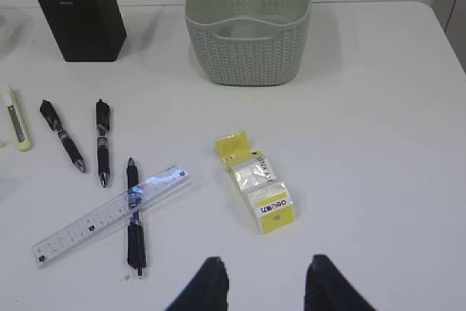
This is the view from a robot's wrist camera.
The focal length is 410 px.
Left of the end effector or right of it, where's the ruler at x=143, y=194?
Answer:
Left.
How far are the pincers' tips from the sage-green basket at x=247, y=41? (Unit: centimetres)
Answer:
39.9 cm.
Would a 54 cm advance of the TCP along its approach vector fall short of the ruler at x=143, y=194?
Answer:
No.
